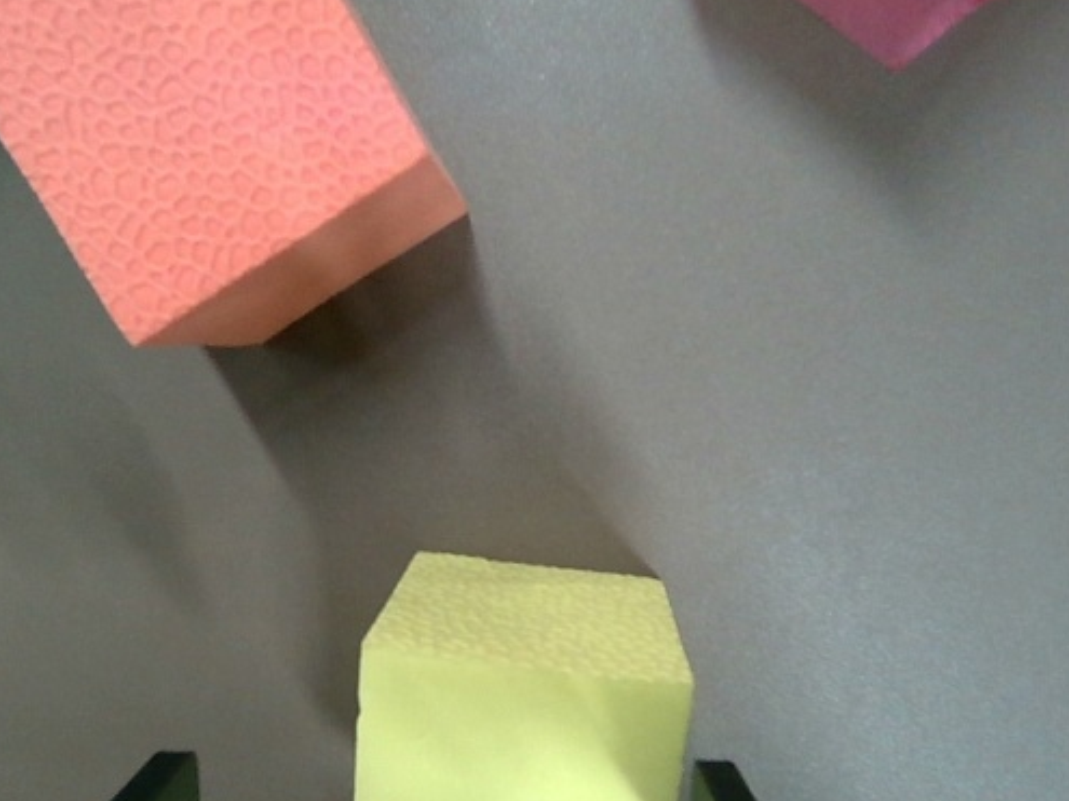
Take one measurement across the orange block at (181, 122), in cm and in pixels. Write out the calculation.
Physical size: about 5.9 cm
Opposite edges: (45, 209), (353, 14)
Apparent size = sqrt((353 - 45)^2 + (209 - 14)^2) = 365 px
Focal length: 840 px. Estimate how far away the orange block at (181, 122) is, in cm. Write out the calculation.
Distance = focal length * physical size / apparent size = 840 * 5.9 / 365 = 13.6 cm
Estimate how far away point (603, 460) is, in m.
0.198
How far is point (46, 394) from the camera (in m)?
0.205
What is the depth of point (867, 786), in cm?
20.7
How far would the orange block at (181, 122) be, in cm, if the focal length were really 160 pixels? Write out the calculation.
Distance = focal length * physical size / apparent size = 160 * 5.9 / 365 = 2.6 cm
